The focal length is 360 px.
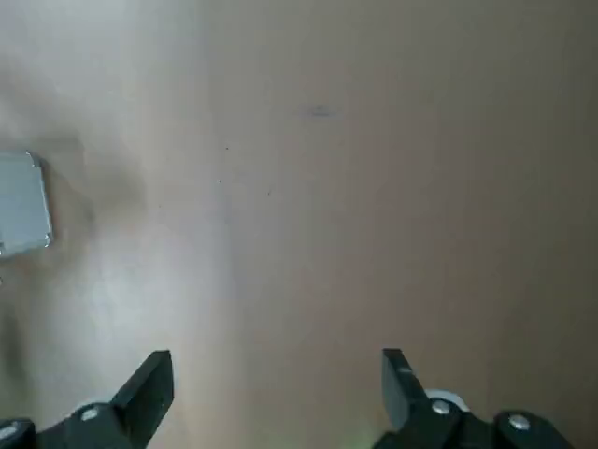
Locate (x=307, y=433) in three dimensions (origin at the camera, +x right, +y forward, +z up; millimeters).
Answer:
(14, 681, -393)

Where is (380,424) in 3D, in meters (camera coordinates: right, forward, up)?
(0.150, 0.672, -0.370)

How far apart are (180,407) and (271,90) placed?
1.974 ft

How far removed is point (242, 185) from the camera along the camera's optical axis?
613mm

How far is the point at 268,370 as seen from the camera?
66.4 centimetres

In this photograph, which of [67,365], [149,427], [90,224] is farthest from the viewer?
[67,365]

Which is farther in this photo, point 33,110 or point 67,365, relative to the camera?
point 67,365

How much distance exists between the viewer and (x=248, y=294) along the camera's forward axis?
643mm

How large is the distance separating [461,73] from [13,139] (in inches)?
29.74

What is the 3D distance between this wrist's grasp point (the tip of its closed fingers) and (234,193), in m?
0.484

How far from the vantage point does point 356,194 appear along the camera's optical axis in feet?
1.993

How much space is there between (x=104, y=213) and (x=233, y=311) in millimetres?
284

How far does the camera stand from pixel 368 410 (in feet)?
2.193

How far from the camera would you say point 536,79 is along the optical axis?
56.8 cm

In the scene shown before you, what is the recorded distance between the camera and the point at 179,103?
0.595 metres

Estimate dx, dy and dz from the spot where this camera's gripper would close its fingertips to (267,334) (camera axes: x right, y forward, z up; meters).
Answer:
(-0.050, 0.497, -0.141)

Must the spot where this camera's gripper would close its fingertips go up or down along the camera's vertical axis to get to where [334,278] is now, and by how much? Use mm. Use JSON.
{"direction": "down", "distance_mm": 36}

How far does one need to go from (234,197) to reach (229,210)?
23mm

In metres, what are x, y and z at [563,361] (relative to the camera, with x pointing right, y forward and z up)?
(0.468, 0.637, -0.240)

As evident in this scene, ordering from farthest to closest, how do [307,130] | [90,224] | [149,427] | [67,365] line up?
1. [67,365]
2. [90,224]
3. [307,130]
4. [149,427]

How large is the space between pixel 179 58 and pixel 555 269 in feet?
2.367

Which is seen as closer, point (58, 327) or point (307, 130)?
point (307, 130)

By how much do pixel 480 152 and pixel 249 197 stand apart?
390 mm

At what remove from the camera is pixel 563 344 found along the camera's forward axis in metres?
0.633

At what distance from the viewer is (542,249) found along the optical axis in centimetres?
60.9

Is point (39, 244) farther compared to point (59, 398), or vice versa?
point (59, 398)

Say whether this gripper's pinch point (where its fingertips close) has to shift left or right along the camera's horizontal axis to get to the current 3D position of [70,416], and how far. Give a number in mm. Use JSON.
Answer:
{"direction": "left", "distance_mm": 51}
